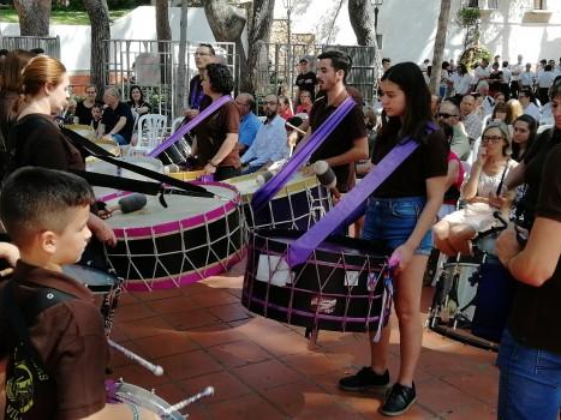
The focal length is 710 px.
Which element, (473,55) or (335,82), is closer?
(335,82)

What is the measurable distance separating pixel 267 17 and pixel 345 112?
11869 millimetres

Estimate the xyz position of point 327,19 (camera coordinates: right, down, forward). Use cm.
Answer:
(178, -727, 2725)

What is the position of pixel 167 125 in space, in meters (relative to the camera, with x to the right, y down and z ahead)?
(-1.84, -1.38, 11.55)

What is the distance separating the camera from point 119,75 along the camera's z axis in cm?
1289

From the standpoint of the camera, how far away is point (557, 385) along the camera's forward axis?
2.05 meters

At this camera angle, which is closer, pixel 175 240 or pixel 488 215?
pixel 175 240

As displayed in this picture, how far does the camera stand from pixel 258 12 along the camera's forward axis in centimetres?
1542

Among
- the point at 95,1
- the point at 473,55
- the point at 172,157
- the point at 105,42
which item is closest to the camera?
the point at 172,157

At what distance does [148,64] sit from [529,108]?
245 inches

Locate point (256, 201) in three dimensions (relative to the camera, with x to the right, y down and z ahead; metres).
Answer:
(-0.13, -0.05, 3.80)

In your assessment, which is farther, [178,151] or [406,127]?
[178,151]

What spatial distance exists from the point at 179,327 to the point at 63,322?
3010 millimetres

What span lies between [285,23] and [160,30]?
34.2 feet

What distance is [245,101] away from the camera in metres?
7.77

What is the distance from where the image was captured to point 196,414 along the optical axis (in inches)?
134

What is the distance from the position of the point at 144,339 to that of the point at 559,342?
287 centimetres

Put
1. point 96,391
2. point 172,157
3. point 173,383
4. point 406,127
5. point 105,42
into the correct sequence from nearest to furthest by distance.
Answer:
point 96,391 < point 406,127 < point 173,383 < point 172,157 < point 105,42

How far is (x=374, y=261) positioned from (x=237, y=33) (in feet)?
41.9

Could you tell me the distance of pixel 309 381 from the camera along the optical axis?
3.82m

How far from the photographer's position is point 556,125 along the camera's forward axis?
11.0ft

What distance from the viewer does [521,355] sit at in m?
2.06

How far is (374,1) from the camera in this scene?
25.0 m
